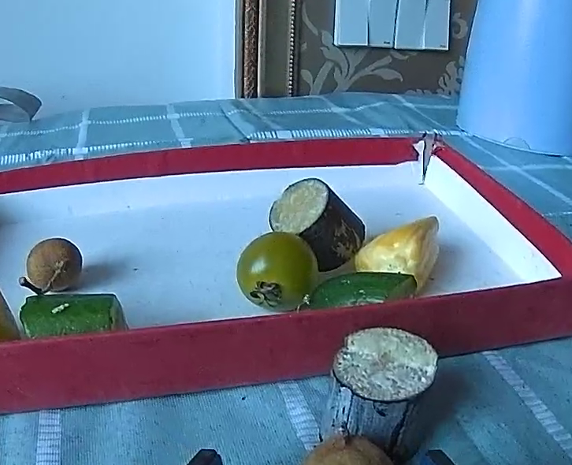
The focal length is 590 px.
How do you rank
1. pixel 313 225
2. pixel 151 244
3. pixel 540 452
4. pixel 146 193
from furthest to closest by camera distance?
pixel 146 193, pixel 151 244, pixel 313 225, pixel 540 452

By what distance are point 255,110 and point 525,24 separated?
0.292m

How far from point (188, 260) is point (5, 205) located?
0.135 metres

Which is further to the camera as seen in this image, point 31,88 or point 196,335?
point 31,88

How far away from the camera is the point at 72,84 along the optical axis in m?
0.714

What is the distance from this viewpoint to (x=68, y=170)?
34.6 cm

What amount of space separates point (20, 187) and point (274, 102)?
380mm

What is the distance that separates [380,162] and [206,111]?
0.283m

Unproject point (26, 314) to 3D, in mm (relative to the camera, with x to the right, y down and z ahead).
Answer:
(-93, 27, 196)

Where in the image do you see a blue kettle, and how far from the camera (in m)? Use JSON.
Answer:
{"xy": [545, 42], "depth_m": 0.511}

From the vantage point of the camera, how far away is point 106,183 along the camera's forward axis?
0.352m

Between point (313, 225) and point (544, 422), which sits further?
point (313, 225)

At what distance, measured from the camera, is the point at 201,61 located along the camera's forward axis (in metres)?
0.743

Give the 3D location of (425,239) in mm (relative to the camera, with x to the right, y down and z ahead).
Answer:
(66, 3, 274)

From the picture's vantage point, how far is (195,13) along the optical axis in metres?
0.717

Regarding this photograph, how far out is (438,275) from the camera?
29.2cm

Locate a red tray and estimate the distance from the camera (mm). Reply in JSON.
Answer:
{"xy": [202, 361], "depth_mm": 199}

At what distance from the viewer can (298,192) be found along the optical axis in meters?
0.282

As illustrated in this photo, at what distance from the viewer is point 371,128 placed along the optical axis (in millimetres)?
564
